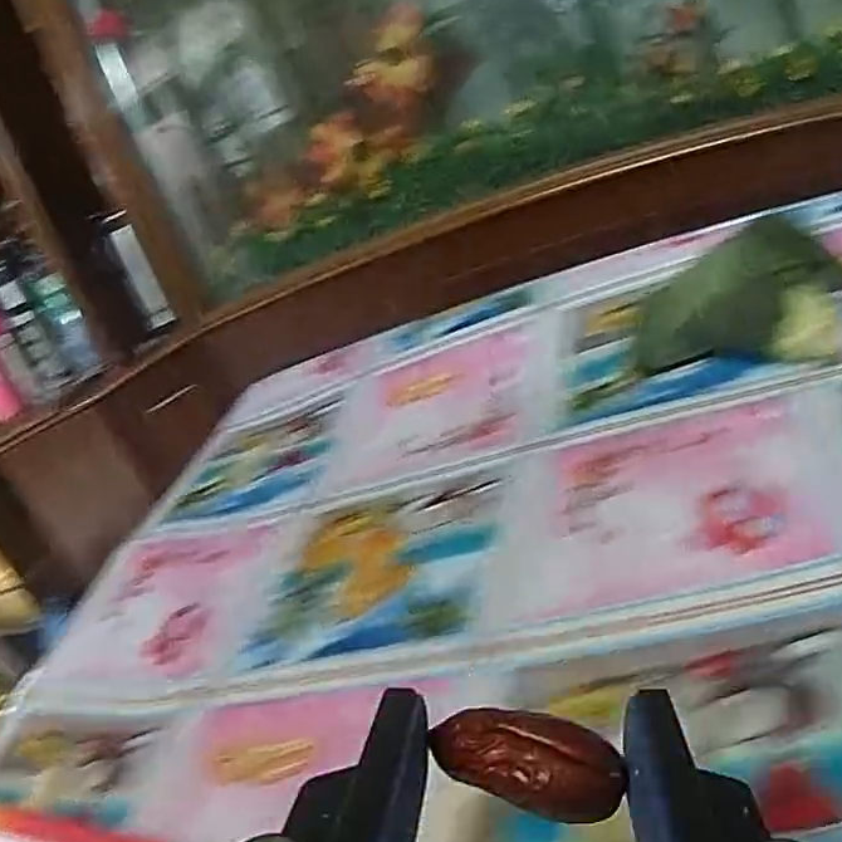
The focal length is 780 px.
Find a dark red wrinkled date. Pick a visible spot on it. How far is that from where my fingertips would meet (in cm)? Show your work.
Where the fingertips would meet: pixel (526, 733), depth ~ 12.9 cm
Dark red wrinkled date: pixel (546, 765), depth ~ 11.3 cm
Ahead = object depth - fingertip depth = 11.3 - 12.9 = -1.6 cm
Right of the fingertips ~ 0.3 cm
Down from the fingertips ~ 0.1 cm
Distance = sqrt(ahead**2 + right**2 + down**2) = sqrt((-1.6)**2 + 0.3**2 + 0.1**2) = 1.6 cm
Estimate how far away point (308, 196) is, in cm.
126.0
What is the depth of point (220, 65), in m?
1.144
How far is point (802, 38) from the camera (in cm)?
101.3
